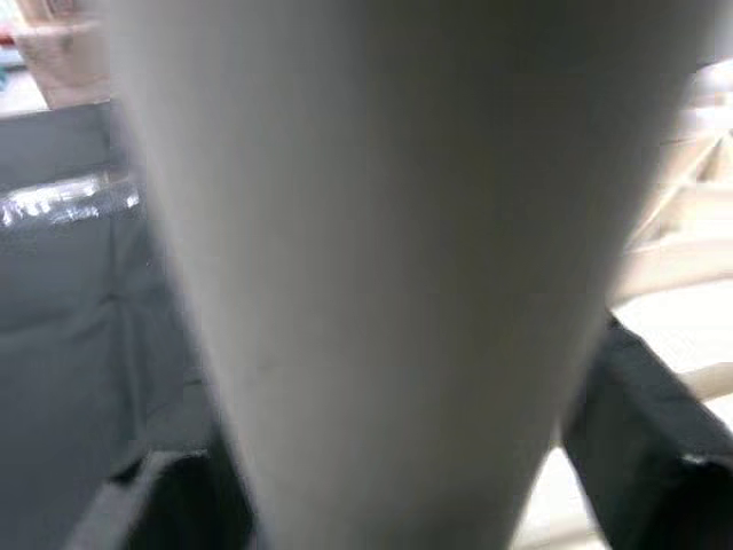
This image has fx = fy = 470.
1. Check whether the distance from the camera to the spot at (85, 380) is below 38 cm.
yes
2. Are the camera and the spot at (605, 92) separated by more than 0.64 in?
yes
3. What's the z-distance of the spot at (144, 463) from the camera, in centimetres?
6.0
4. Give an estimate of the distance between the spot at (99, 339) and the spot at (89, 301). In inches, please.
1.2
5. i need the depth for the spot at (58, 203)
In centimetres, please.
30.7
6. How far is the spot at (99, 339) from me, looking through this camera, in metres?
0.215
